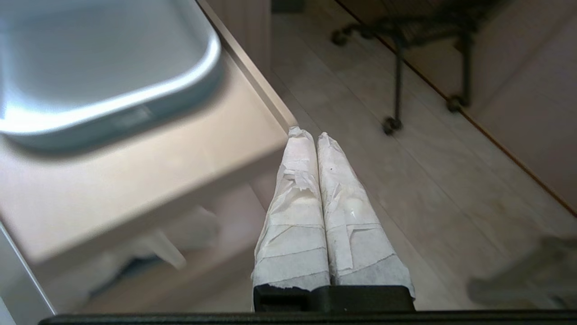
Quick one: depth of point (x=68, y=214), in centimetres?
37.3 centimetres, roughly.
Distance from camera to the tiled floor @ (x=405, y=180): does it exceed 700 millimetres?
Yes.
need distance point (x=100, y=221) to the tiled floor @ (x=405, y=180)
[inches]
Just about 55.0 inches.
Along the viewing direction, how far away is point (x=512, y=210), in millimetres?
1463 millimetres from the camera.
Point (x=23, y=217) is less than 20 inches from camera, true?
Yes.
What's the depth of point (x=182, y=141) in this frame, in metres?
That's 0.440 metres.
